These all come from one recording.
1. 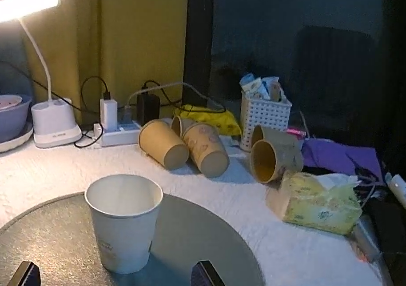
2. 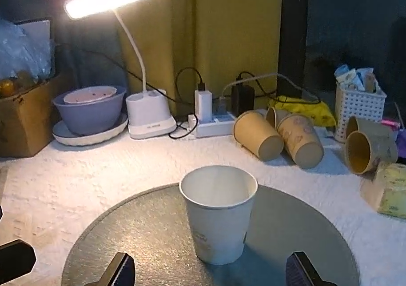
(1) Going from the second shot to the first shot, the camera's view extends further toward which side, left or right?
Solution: right
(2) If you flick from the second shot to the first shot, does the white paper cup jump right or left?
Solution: left
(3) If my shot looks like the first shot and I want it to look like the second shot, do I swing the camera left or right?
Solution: left
